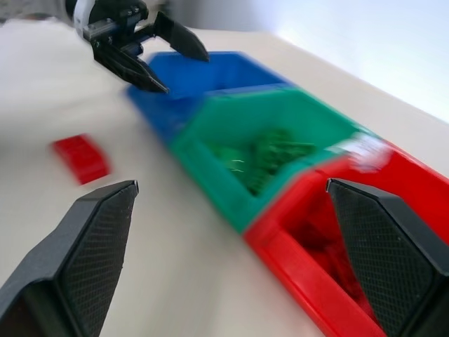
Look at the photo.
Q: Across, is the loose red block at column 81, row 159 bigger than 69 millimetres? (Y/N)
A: N
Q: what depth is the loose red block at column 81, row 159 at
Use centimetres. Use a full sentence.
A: The camera is separated from the loose red block at column 81, row 159 by 25.7 centimetres.
